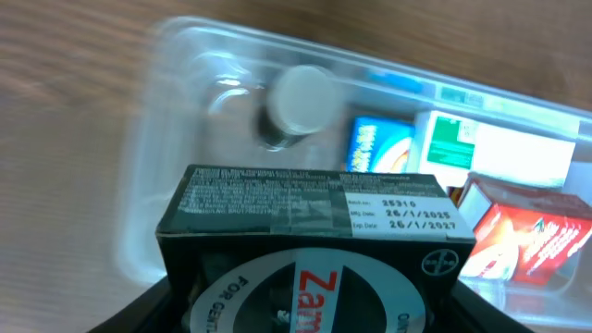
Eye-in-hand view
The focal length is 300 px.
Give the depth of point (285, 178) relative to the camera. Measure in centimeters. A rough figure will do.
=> Around 7 cm.
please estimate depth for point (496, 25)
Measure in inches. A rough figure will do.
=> Roughly 11 in from the viewpoint.
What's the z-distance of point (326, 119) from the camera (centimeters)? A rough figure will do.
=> Close to 14 cm.
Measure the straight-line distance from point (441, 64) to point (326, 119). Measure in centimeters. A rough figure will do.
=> Looks like 18 cm.
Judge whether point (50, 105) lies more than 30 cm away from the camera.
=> No
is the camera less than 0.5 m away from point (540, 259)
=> Yes
